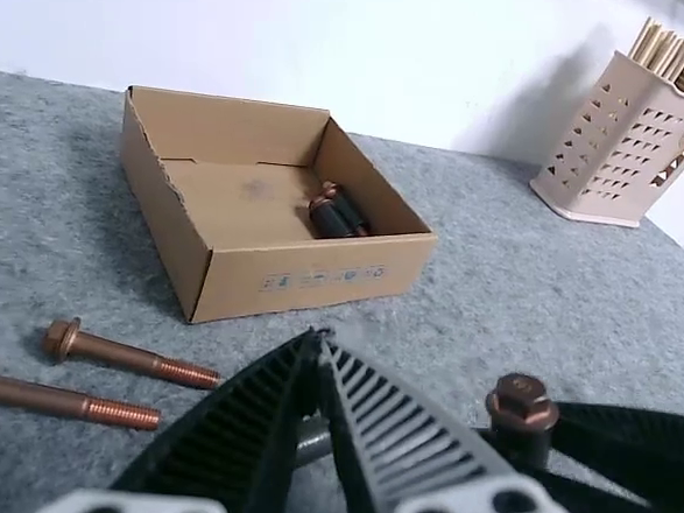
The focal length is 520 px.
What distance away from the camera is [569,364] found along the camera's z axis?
1.191 ft

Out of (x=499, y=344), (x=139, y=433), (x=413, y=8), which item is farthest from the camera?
(x=413, y=8)

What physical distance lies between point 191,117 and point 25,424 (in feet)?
0.72

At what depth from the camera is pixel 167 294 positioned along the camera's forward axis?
0.28 metres

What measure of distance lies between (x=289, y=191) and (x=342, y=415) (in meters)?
0.31

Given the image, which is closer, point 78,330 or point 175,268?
point 78,330

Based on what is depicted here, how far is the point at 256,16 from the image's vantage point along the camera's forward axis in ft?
1.39

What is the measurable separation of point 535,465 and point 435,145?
0.47 meters

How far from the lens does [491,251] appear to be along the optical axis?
448mm

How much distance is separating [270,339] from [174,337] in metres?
0.05

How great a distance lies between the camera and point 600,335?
16.08 inches

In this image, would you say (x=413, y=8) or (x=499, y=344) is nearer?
(x=499, y=344)

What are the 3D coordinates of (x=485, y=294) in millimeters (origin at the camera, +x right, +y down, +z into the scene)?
(108, 28, 393)

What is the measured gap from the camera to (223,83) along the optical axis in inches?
17.74

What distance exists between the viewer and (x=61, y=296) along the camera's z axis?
0.830 feet

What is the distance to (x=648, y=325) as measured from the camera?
0.45m

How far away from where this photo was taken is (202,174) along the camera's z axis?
37.0 cm

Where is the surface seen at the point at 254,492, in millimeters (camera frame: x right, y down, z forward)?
(-13, 36, 81)

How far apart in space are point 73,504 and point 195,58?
412 millimetres

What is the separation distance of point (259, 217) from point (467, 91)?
1.022 ft

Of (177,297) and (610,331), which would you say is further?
(610,331)

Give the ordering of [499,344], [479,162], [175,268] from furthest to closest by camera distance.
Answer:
[479,162] → [499,344] → [175,268]

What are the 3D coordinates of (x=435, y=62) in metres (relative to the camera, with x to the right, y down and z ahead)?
(0.091, -0.189, 0.516)
